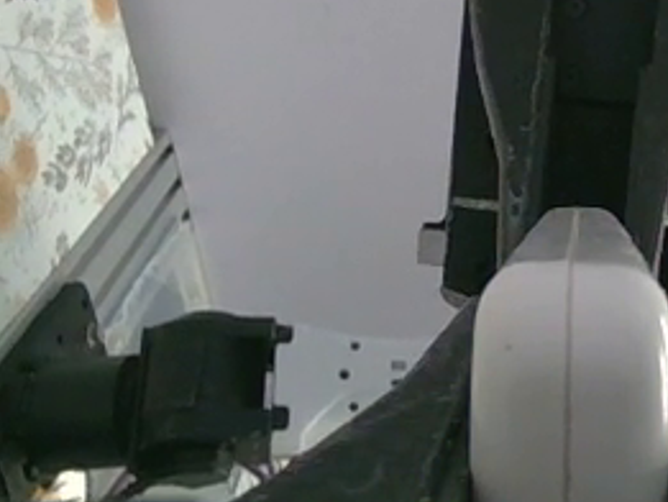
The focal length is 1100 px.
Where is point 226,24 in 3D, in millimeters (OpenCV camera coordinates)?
(-78, -176, 885)

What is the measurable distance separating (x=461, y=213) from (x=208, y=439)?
1.216ft

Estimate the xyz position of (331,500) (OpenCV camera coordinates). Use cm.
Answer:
(0.0, 1.8, 8.2)

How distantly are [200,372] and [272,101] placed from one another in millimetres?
342

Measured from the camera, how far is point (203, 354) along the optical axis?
0.627 metres

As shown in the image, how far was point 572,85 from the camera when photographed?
10.60 inches

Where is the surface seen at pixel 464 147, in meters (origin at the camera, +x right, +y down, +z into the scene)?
(0.033, -0.026, 0.272)

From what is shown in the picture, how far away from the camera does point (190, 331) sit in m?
0.634

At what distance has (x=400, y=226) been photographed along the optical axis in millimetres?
947

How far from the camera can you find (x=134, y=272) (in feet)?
2.786

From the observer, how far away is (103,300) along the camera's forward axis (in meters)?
0.796

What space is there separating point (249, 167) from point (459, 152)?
67.9cm

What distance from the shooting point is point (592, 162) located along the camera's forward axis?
0.874ft

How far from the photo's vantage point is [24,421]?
2.153 ft

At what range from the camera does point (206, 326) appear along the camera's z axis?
635mm
